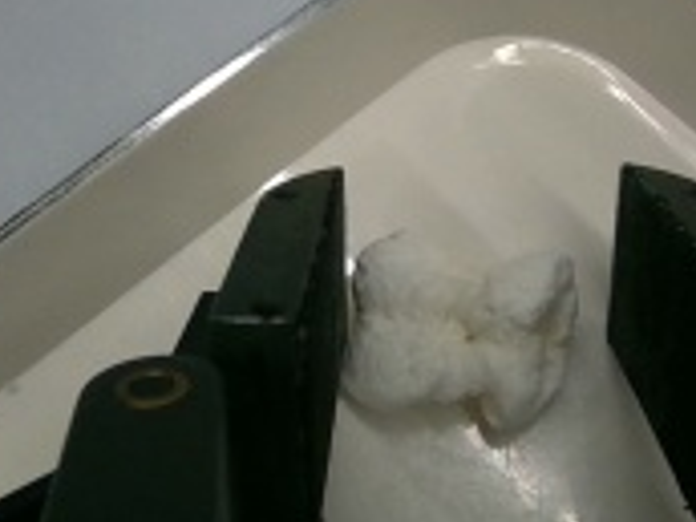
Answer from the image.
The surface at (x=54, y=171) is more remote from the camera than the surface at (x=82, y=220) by 2.0 cm.
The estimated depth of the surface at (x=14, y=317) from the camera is 10.9 cm.
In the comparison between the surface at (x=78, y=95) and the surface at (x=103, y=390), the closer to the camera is the surface at (x=103, y=390).
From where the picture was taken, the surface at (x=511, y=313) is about 9.9 cm away.
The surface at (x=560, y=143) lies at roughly 12.0 cm from the camera.
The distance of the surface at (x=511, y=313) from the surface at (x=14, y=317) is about 5.9 cm.
